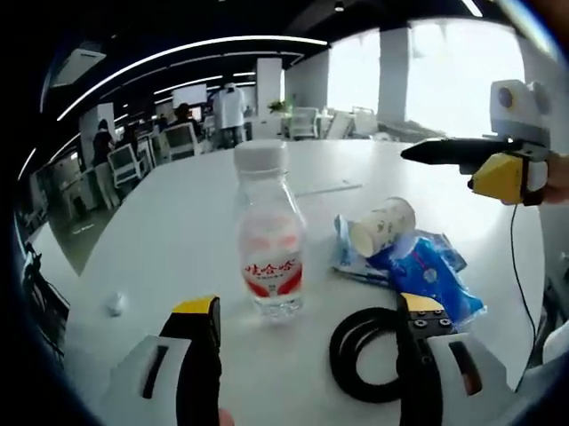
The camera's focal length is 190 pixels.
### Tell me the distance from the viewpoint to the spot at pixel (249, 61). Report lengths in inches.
It's roughly 158.2 inches from the lens.

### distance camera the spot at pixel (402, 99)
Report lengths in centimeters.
The depth is 206.4 centimeters.

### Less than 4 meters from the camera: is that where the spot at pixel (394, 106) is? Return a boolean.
True

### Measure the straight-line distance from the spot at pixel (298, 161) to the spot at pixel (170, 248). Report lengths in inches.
19.6 inches

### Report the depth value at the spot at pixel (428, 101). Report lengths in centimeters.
Looks like 174.1 centimeters.

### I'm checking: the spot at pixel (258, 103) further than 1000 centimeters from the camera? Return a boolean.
False

